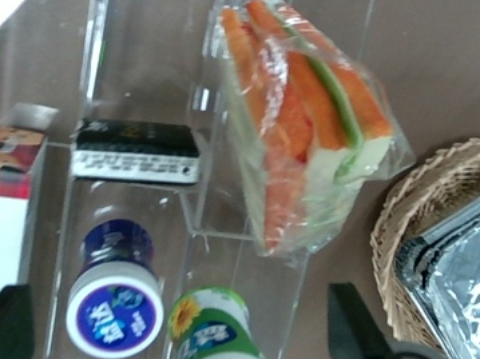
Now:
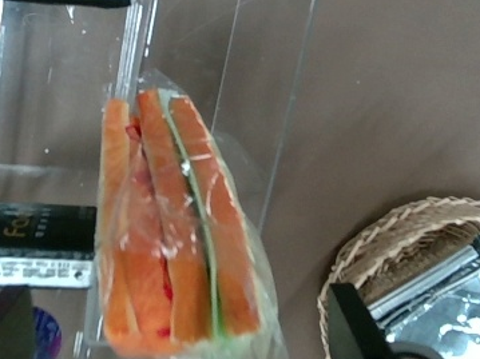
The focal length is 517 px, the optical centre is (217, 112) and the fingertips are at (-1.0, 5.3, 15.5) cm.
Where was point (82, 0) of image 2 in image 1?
out of view
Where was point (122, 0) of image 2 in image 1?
out of view
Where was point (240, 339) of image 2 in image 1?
[376, 142]
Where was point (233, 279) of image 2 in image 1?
[363, 104]
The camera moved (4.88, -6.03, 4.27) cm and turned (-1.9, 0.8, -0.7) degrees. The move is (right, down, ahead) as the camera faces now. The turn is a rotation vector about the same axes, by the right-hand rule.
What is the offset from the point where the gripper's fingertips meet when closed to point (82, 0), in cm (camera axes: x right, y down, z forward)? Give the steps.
Same point in image 1: out of view, so can't triangulate
Depth ≈ 23.0 cm
Right of the camera = (x - centre x) * depth / focal length = (82 - 217) * 23.0 / 517 = -6.0 cm
Down from the camera = (y - centre y) * depth / focal length = (0 - 112) * 23.0 / 517 = -5.0 cm
Offset = (right, down, depth) - fingertips = (-6.0, -5.0, 23.0) - (-1.0, 5.3, 15.5) = (-5.0, -10.3, 7.5) cm
Between the fingers? no
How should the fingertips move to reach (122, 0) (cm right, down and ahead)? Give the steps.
Same point in image 1: out of view, so can't triangulate
Depth ≈ 23.2 cm
Right of the camera = (x - centre x) * depth / focal length = (122 - 217) * 23.2 / 517 = -4.3 cm
Down from the camera = (y - centre y) * depth / focal length = (0 - 112) * 23.2 / 517 = -5.0 cm
Offset = (right, down, depth) - fingertips = (-4.3, -5.0, 23.2) - (-1.0, 5.3, 15.5) = (-3.3, -10.3, 7.7) cm
Between the fingers? no
